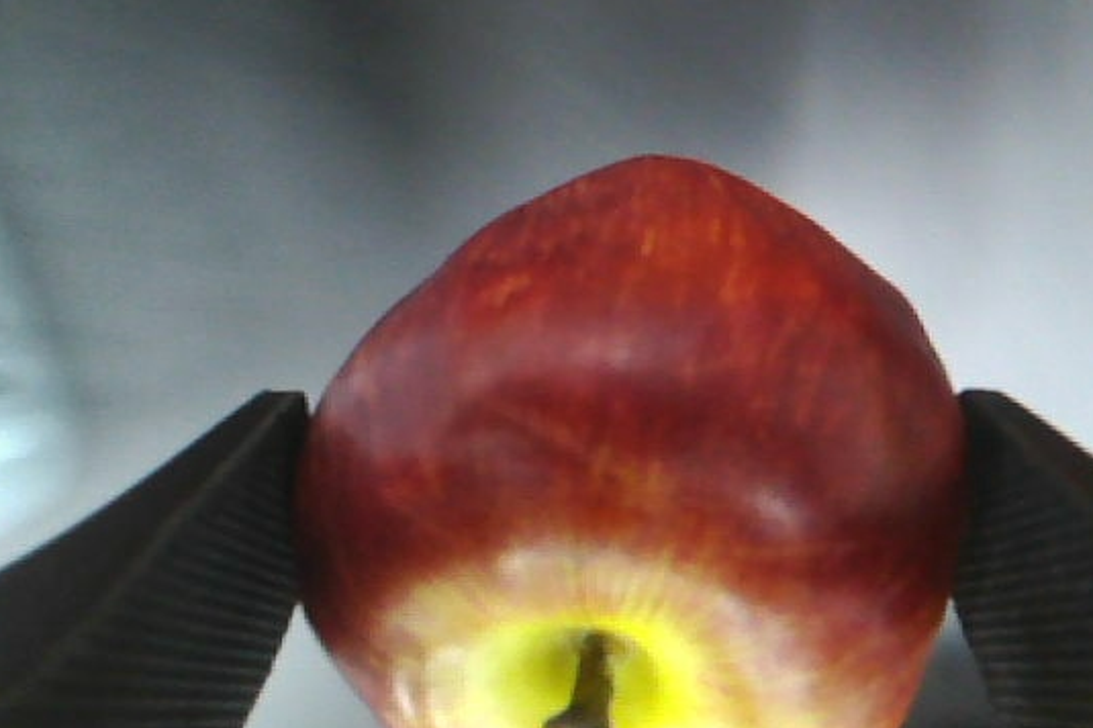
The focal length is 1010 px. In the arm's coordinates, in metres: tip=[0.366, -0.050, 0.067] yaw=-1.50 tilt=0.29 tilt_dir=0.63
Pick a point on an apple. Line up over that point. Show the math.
Apple: pixel (632, 348)
Going straight down, the gripper lands at: (644, 473)
Offset right in the image: about 0.001 m
Offset up in the image: about 0.021 m
Image right, in the arm's axes = (cos(yaw), sin(yaw)) = (cos(-1.50), sin(-1.50)) = (0.071, -0.997)
Image up, in the arm's axes = (-sin(yaw), cos(yaw)) = (0.997, 0.071)
Move = offset right * image right + offset up * image up = 0.001 * (0.071, -0.997) + 0.021 * (0.997, 0.071) = (0.021, 0.000) m
Target = tip + move = (0.366, -0.050) + (0.021, 0.000) = (0.387, -0.050) m
Length of the move = sqrt(0.021^2 + 0.000^2) = 0.021 m
Lined up already (within 0.02 m)? 0.021 >= 0.02, so no
